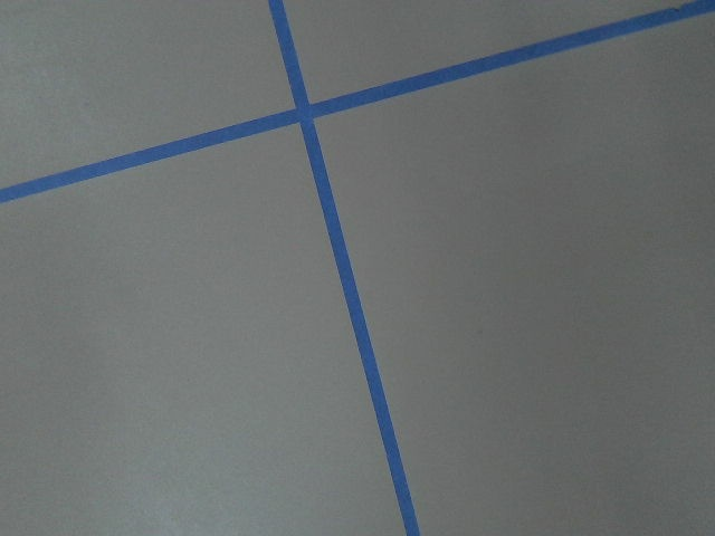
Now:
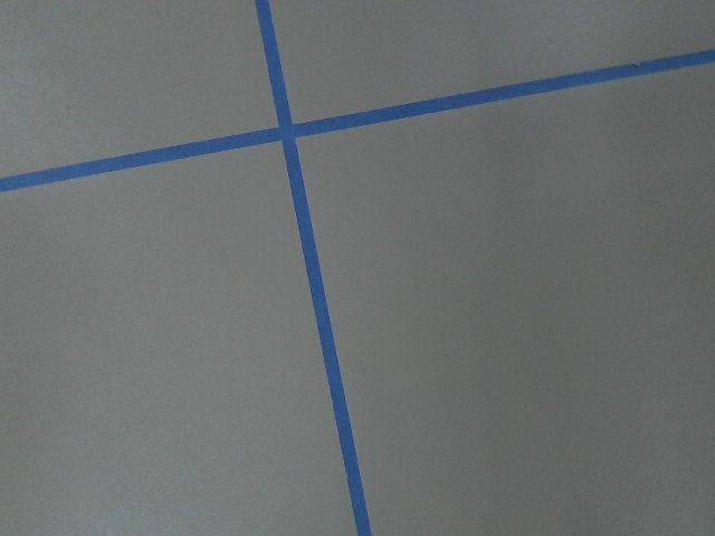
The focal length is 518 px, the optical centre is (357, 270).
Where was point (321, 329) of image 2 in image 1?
[351, 312]
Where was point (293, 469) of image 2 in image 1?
[333, 449]
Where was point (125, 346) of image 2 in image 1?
[163, 338]
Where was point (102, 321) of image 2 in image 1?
[138, 314]
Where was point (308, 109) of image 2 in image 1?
[325, 88]
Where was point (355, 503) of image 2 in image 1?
[396, 479]
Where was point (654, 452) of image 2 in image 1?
[703, 421]
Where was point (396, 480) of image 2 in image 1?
[435, 457]
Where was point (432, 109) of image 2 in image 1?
[455, 77]
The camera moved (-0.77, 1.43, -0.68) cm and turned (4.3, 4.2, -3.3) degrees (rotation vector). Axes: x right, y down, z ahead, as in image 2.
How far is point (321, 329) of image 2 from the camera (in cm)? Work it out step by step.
Same point in image 1: (351, 312)
Lens distortion: small
Corrected for the turn = (351, 312) rotated by (-4.3, -4.2, 3.3) degrees = (309, 350)
Shift in y = 350 - 329 = 21 px
Pixels from centre = 350 - 270 = 80 px
Depth = (focal length * move down - pixels from centre * move ahead) / shift = (518 * 1.43 - 80 * (-0.68)) / 21 = (740.74 - (-54.4)) / 21 = 795.14 / 21 = 37.9 cm
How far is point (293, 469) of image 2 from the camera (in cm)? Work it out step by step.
Same point in image 1: (333, 449)
Lens distortion: small
Corrected for the turn = (333, 449) rotated by (-4.3, -4.2, 3.3) degrees = (282, 492)
Shift in y = 492 - 469 = 23 px
Pixels from centre = 492 - 270 = 222 px
Depth = (focal length * move down - pixels from centre * move ahead) / shift = (518 * 1.43 - 222 * (-0.68)) / 23 = (740.74 - (-150.96)) / 23 = 891.7 / 23 = 38.8 cm
